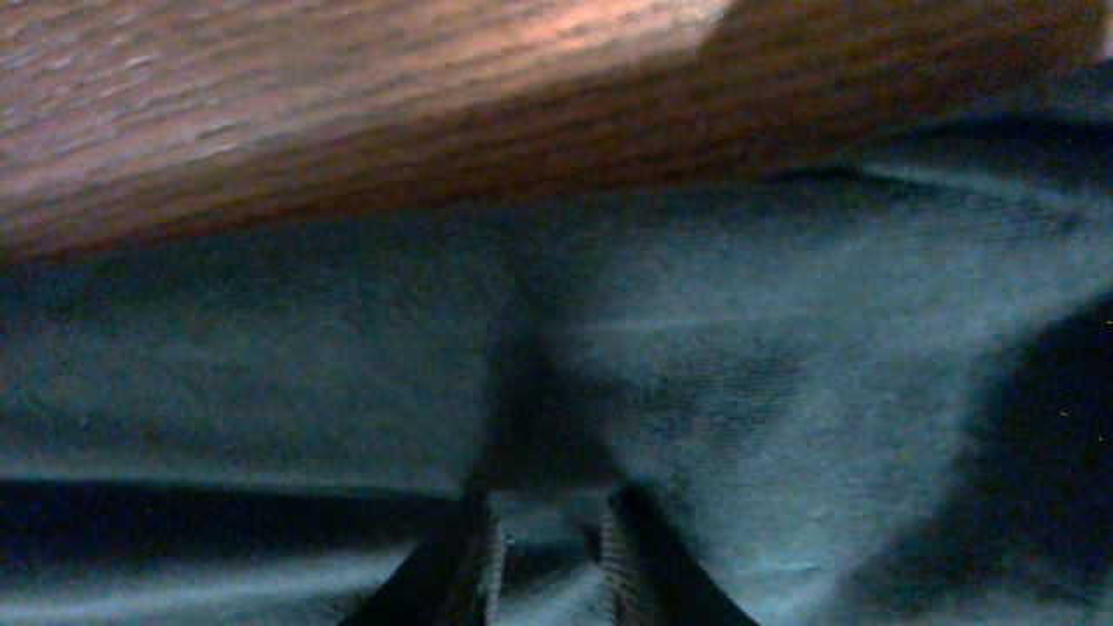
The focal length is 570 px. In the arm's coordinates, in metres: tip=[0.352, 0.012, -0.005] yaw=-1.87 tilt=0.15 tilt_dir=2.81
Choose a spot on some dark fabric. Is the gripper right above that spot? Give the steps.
Dark fabric: at (802, 348)
Going straight down, the gripper lands at: (550, 509)
Error right in the picture ~ 0.036 m
Error up in the picture ~ 0.032 m
Picture right, in the arm's axes = (cos(yaw), sin(yaw)) = (cos(-1.87), sin(-1.87)) = (-0.295, -0.956)
Picture up, in the arm's axes = (-sin(yaw), cos(yaw)) = (0.956, -0.295)
Move = error right * picture right + error up * picture up = 0.036 * (-0.295, -0.956) + 0.032 * (0.956, -0.295) = (0.020, -0.044) m
Goal = tip + move = (0.352, 0.012) + (0.020, -0.044) = (0.372, -0.032) m
Distance to move = sqrt(0.020**2 + (-0.044)**2) = 0.048 m
Lined up (within 0.02 m)? 0.048 >= 0.02, so no
